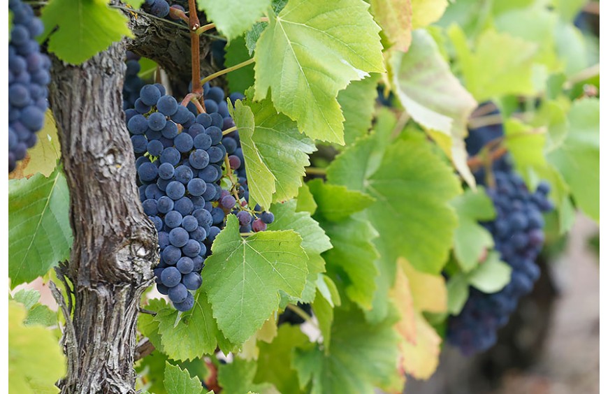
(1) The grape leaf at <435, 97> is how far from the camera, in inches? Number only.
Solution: 28.0
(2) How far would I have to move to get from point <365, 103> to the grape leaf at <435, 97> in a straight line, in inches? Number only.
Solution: 4.4
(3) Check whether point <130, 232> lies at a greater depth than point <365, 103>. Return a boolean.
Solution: False
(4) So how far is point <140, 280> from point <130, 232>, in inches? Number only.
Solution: 1.1
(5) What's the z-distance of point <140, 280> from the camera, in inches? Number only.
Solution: 18.7
